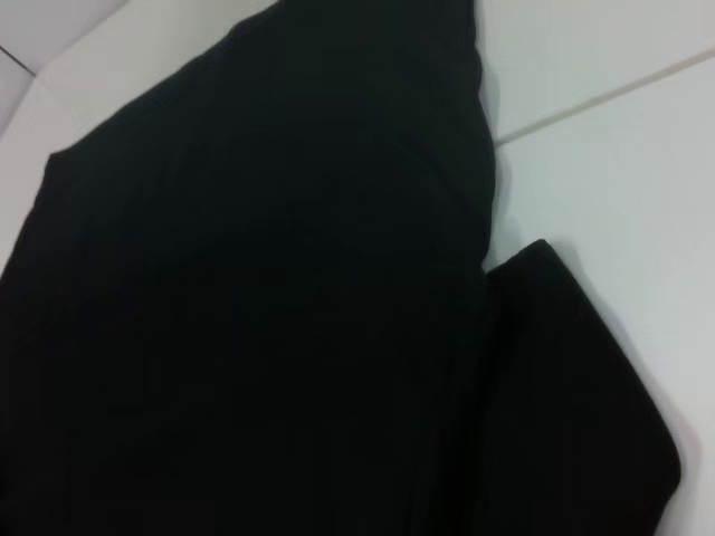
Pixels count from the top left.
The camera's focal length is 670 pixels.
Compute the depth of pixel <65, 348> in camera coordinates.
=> 0.511 m.
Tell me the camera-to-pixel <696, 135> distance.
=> 0.287 m.
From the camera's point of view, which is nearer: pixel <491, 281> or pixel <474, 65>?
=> Pixel <491, 281>.
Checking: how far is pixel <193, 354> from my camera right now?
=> 0.410 m.
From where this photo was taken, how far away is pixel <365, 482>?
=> 0.282 m.
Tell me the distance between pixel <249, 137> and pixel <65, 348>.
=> 0.211 m.
